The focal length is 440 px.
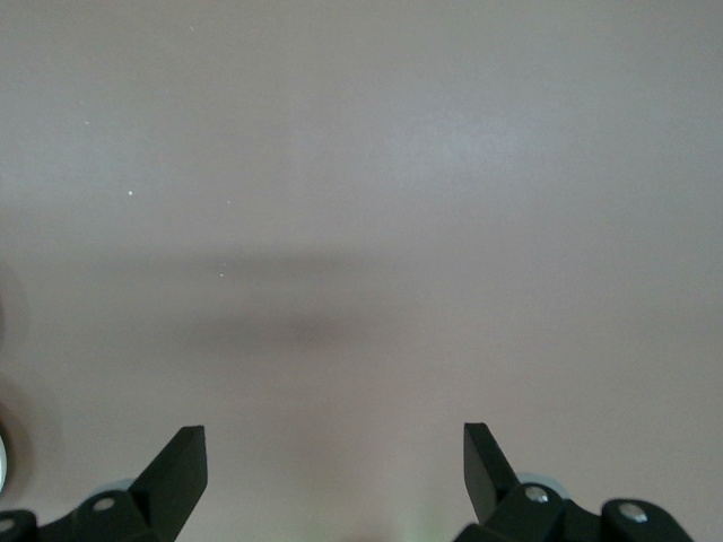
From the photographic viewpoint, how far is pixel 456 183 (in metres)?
0.550

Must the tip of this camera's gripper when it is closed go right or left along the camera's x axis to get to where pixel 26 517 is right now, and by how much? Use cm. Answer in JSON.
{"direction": "left", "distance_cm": 6.6}

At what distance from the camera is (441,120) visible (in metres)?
0.536

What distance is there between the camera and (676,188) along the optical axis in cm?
53.7

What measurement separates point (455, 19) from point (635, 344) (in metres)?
0.474

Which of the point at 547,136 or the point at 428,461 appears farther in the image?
the point at 428,461

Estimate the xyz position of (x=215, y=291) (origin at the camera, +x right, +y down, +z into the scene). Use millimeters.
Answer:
(-203, 26, 594)

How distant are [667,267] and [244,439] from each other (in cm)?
62.2

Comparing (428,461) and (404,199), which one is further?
(428,461)

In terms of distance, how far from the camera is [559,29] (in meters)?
0.509

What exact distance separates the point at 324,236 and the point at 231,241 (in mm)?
126

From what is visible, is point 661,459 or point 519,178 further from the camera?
point 661,459

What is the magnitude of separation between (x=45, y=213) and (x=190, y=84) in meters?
0.268

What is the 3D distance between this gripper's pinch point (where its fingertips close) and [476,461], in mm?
55

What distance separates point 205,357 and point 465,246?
390 millimetres

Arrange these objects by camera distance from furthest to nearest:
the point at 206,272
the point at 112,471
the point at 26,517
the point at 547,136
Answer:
the point at 112,471, the point at 206,272, the point at 547,136, the point at 26,517

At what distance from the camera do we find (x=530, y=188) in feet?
1.792

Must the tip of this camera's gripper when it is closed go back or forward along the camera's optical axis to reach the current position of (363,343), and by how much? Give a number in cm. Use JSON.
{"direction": "forward", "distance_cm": 43.4}

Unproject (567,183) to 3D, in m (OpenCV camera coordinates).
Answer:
(0.254, -0.112, 0.543)

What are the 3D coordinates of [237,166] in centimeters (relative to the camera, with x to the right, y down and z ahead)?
(-16.2, -13.6, 56.0)

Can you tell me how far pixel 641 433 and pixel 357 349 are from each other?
0.411 meters

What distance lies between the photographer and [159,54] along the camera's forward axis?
1.767 feet

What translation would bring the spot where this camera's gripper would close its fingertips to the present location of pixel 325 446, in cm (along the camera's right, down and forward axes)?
(-4.5, 19.2, 46.7)

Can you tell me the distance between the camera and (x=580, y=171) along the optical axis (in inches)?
21.22

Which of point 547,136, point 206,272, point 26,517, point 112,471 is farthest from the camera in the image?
point 112,471

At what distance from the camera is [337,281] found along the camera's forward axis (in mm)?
583

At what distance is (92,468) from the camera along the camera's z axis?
65.8 cm
